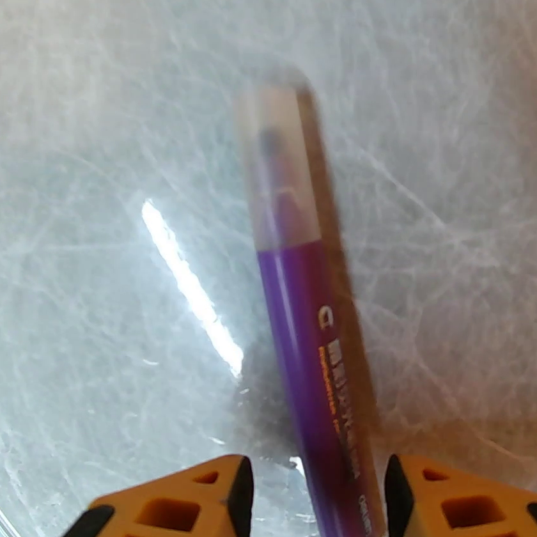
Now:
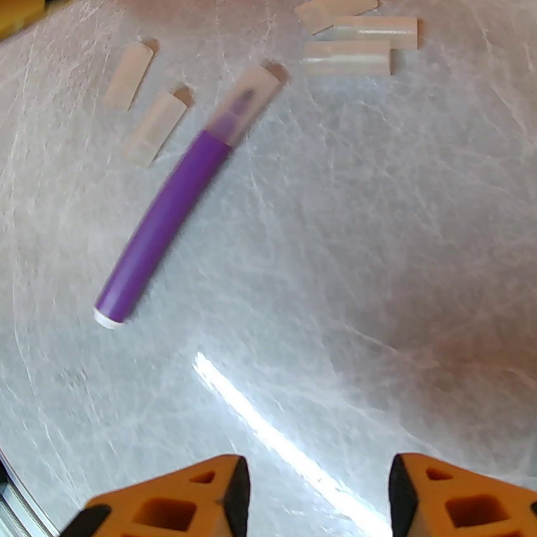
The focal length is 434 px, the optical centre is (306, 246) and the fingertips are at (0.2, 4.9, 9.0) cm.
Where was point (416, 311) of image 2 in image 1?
[487, 173]
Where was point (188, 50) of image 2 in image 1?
out of view
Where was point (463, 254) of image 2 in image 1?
out of view
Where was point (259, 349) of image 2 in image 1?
[224, 165]
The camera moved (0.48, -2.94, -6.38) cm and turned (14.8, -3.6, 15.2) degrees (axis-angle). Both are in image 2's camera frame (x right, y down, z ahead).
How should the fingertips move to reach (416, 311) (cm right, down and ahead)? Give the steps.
In image 1: (487, 173)
Lens distortion: small
Without the rotation = (487, 173) rotated by (-14.8, 3.6, -15.2) degrees = (504, 235)
Parallax in x = 504 - 416 = 88 px
Pixels from centre = 504 - 306 = 198 px
Depth = (focal length * move right - pixels from centre * move ahead) / parallax = (434 * 0.48 - 198 * (-6.38)) / 88 = (208.32 - (-1263.24)) / 88 = 1471.56 / 88 = 16.7 cm
Right of the camera: about 4.4 cm
Down from the camera: about 2.6 cm
From the fingertips = (right, down, depth) - fingertips = (4.4, 2.6, 16.7) - (0.2, 4.9, 9.0) = (4.2, -2.3, 7.7) cm
If I closed now, would that point be between the fingertips? no
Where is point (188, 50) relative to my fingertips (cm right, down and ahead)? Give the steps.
In image 1: out of view, so can't triangulate
Estimated depth: about 20.1 cm
Right of the camera: about -6.2 cm
Down from the camera: about -10.3 cm
From the fingertips = (right, down, depth) - fingertips = (-6.2, -10.3, 20.1) - (0.2, 4.9, 9.0) = (-6.4, -15.2, 11.1) cm
If I closed now, would that point be between the fingertips? no
